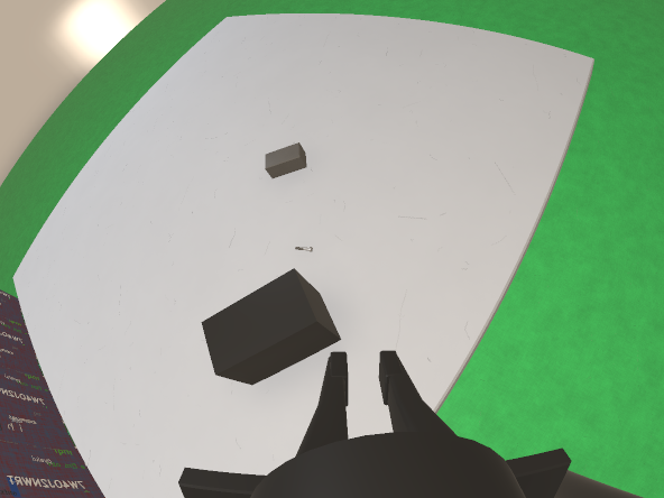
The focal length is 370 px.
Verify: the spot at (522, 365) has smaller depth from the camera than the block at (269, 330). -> no
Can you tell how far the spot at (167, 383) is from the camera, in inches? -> The range from the camera to the spot at (167, 383) is 14.0 inches.
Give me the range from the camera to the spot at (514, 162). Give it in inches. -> The camera is separated from the spot at (514, 162) by 13.3 inches.
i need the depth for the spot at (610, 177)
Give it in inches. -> Looking through the camera, the spot at (610, 177) is about 36.1 inches away.
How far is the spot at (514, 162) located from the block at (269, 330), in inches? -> distance from the spot at (514, 162) to the block at (269, 330) is roughly 11.2 inches
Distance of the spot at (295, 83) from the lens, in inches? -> The spot at (295, 83) appears at a camera distance of 20.3 inches.
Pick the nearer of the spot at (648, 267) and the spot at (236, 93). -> Comparing the spot at (648, 267) with the spot at (236, 93), the nearer to the camera is the spot at (236, 93).
